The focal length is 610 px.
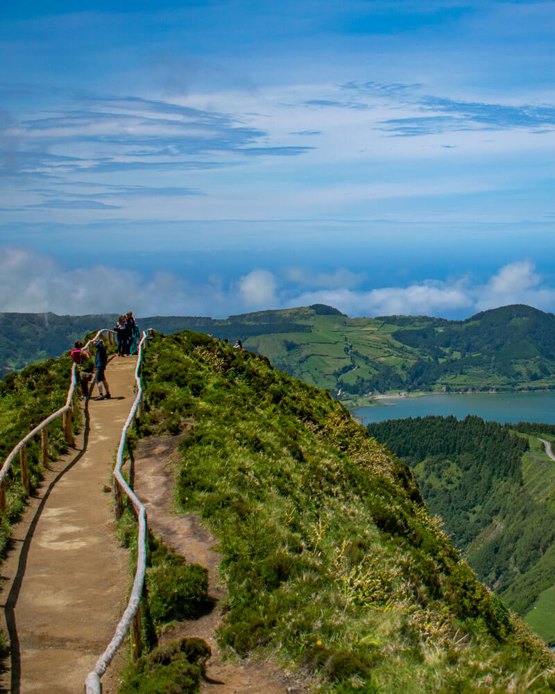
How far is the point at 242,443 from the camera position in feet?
68.5

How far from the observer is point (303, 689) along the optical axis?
348 inches

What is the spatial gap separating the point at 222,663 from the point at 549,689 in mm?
4838

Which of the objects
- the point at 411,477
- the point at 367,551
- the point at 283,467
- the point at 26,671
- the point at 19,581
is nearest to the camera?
the point at 26,671

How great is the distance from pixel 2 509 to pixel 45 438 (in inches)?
183

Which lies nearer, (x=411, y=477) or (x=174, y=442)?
(x=174, y=442)

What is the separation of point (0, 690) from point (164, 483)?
8.86m

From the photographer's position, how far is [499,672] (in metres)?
9.08

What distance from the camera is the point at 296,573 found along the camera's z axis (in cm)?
1196

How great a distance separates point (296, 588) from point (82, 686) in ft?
13.4

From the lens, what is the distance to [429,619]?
1299 cm

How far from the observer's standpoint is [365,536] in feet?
56.2

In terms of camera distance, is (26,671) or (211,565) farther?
(211,565)

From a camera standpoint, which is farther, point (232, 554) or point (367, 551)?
point (367, 551)

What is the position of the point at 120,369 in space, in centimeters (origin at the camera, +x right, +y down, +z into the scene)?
(-901, 129, 3519)

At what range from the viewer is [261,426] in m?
24.1

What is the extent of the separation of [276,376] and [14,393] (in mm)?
14924

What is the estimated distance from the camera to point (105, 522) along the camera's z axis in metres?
14.9

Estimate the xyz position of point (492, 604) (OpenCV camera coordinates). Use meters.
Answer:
(8.06, 9.65, 23.03)

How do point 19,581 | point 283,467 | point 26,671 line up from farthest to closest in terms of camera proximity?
1. point 283,467
2. point 19,581
3. point 26,671

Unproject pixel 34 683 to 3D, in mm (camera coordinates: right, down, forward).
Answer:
(-3520, 4876, 8883)

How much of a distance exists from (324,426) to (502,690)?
935 inches

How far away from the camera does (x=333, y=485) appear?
824 inches
